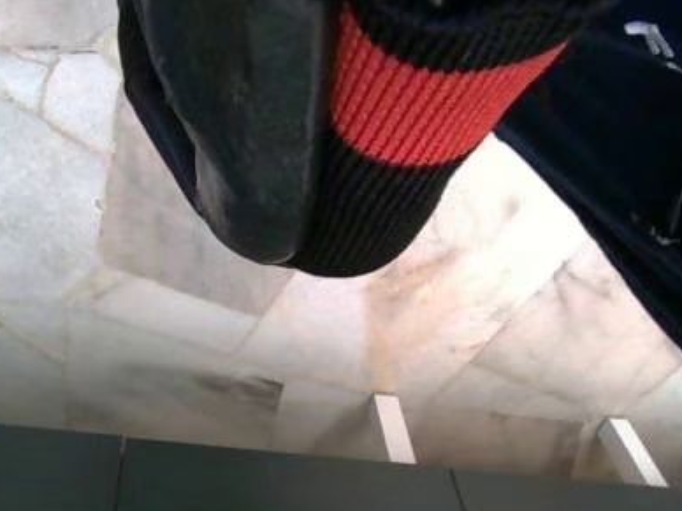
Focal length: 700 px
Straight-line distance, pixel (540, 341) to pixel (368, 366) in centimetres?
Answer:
25.3 centimeters
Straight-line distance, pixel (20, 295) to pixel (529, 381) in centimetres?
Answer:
74.6 centimeters
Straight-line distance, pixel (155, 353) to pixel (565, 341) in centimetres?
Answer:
59.1 centimeters
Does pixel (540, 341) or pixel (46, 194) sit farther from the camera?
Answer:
pixel (540, 341)
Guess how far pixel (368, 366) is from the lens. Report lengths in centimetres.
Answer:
102.2 centimeters
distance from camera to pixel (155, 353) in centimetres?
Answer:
95.4 centimeters
